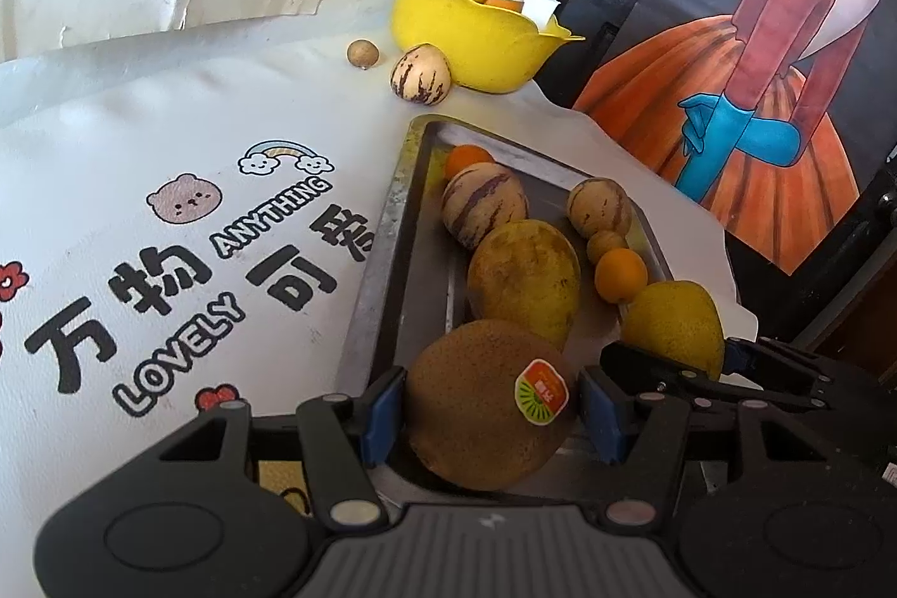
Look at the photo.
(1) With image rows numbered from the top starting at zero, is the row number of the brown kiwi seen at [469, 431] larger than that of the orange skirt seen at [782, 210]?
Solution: yes
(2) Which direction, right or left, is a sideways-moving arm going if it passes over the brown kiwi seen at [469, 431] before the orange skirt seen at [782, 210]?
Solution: right
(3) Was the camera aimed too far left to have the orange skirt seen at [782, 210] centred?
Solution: yes
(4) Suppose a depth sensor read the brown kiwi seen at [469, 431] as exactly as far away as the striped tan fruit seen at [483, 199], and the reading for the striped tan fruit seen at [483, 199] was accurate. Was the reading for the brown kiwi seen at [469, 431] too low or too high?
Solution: too high
